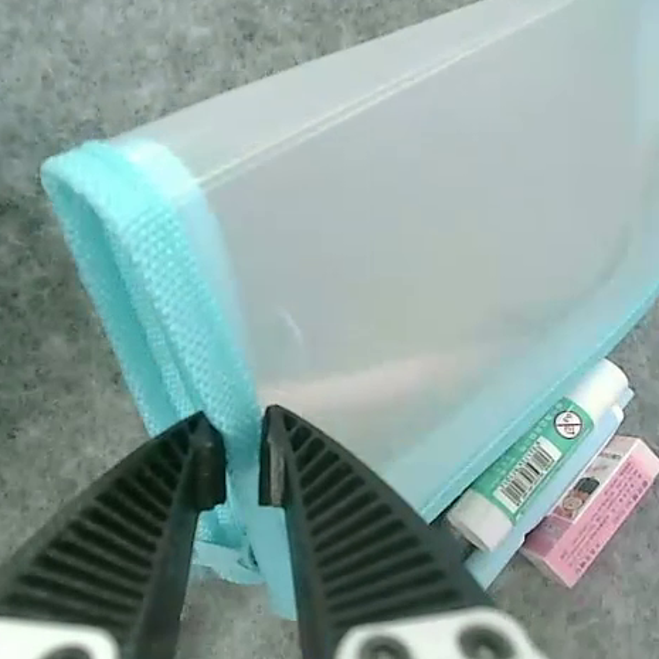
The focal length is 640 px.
Operator: I'm curious how long the small pink box is. [meters] Number only.
Robot: 0.060
Operator: Depth estimate for the small pink box, please. [meters] Number only.
Robot: 0.232
Operator: Estimate the camera's range to the white tube. [meters] Number only.
Robot: 0.228
